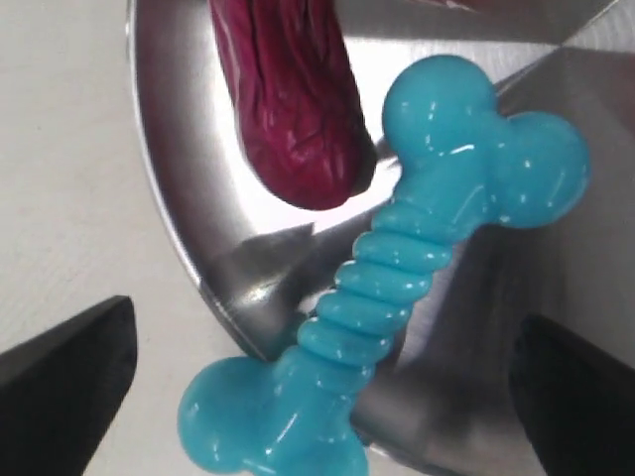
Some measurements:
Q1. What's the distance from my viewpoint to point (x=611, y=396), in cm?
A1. 7.8 cm.

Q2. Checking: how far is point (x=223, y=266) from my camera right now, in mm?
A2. 161 mm.

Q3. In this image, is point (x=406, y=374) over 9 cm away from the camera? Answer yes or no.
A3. Yes.

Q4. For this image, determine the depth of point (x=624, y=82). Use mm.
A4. 138 mm.

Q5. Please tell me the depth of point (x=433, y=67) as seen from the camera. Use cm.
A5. 13.0 cm.

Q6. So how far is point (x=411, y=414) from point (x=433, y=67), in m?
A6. 0.104 m.

